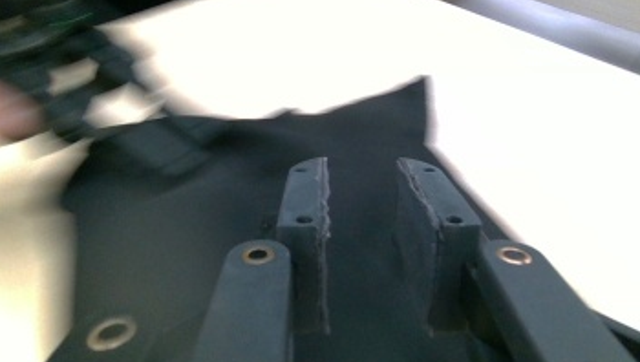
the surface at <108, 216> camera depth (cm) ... 27
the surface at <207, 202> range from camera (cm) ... 28
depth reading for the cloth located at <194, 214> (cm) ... 27
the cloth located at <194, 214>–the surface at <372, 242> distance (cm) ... 12
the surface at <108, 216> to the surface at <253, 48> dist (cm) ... 24
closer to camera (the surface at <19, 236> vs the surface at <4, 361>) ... surface at <4, 361>
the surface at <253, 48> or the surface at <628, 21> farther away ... surface at <628, 21>
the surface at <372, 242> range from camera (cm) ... 24
